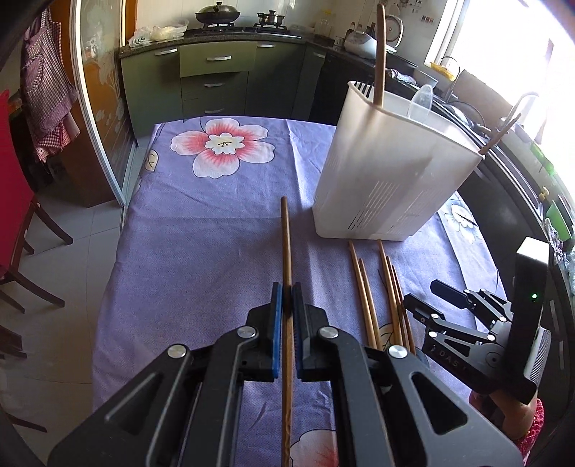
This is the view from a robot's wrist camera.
How far from the white utensil holder seen at column 391, row 168 is the purple flowered cloth seen at column 201, row 229 (m)? A rough figure will do. Tell me briefly. Around 0.19 m, point to point.
How far from the spot at pixel column 267, row 274 is the spot at pixel column 452, row 154 (m)? A rough figure will do. Tell me briefly. Around 0.20 m, point to point.
How far from the spot at pixel column 265, row 106 is the spot at pixel column 248, row 331 (m)? A rough figure will do. Tell me briefly. Around 1.75 m, point to point.
How far from the spot at pixel column 385, row 328 is the spot at pixel column 221, row 190 (m)? A rough figure will do. Tell me briefly. Around 0.24 m, point to point.
Tell me how far into the scene the spot at pixel column 248, row 331 sits, measured from the camera. [m] A rough figure will do. Tell me briefly. Looks like 0.08 m.
What's the camera depth reading for the purple flowered cloth seen at column 201, row 229 (m)? A rough figure will do. Tell me briefly. About 0.22 m from the camera.
Nearer to camera: the white utensil holder seen at column 391, row 168, or the spot at pixel column 221, row 190? Answer in a sentence. It looks like the white utensil holder seen at column 391, row 168 is nearer.
Is it the case that the spot at pixel column 385, row 328 lies farther from the camera than the spot at pixel column 452, row 154? Reply YES or NO. YES.
